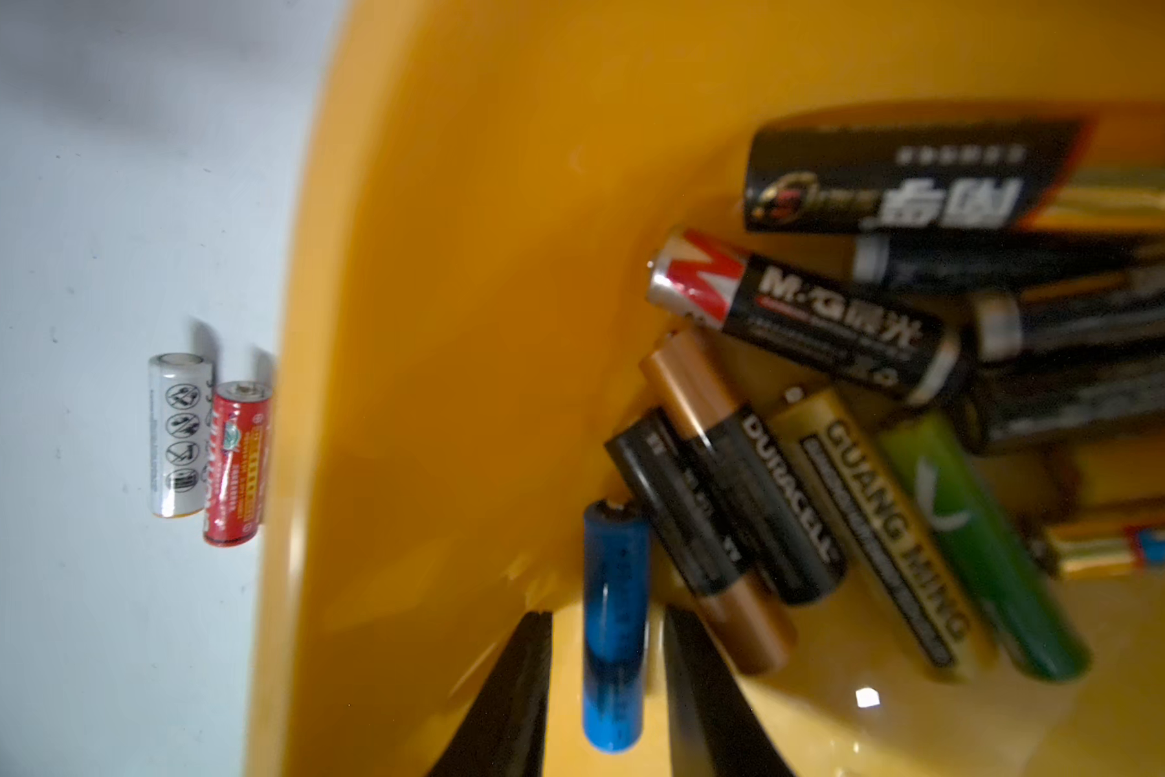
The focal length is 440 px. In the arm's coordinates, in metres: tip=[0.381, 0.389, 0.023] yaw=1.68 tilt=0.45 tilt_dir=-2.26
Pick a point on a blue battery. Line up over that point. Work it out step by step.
Blue battery: pixel (612, 646)
Going straight down, the gripper lands at: (603, 634)
Error right in the image ≈ 0.004 m
Error up in the image ≈ 0.003 m
Image right, in the arm's axes = (cos(yaw), sin(yaw)) = (cos(1.68), sin(1.68)) = (-0.109, 0.994)
Image up, in the arm's axes = (-sin(yaw), cos(yaw)) = (-0.994, -0.109)
Move = error right * image right + error up * image up = 0.004 * (-0.109, 0.994) + 0.003 * (-0.994, -0.109) = (-0.003, 0.004) m
New position = tip + move = (0.381, 0.389) + (-0.003, 0.004) = (0.378, 0.393) m
Length of the move = sqrt((-0.003)^2 + 0.004^2) = 0.005 m
Already lined up (within 0.02 m)? 0.005 < 0.02, so yes
